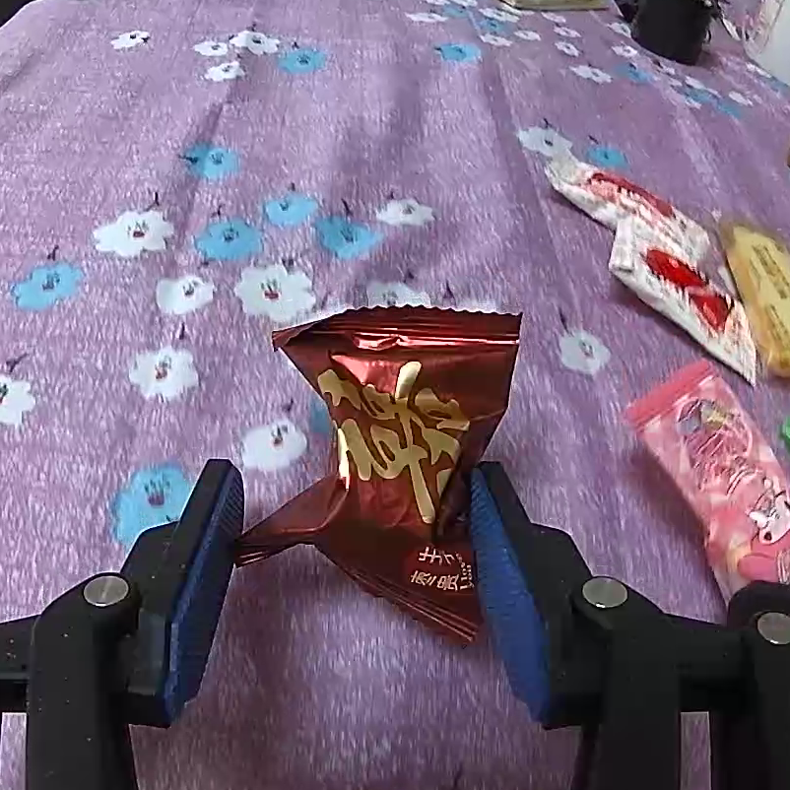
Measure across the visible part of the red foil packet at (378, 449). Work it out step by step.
Actual size ≈ 5.7 cm
Endpoints: (360, 585), (397, 308)
Apparent size = √((397 - 360)² + (585 - 308)²) = 279 px
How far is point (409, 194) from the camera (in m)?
0.225
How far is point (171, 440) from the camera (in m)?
0.150
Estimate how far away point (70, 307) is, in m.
0.173
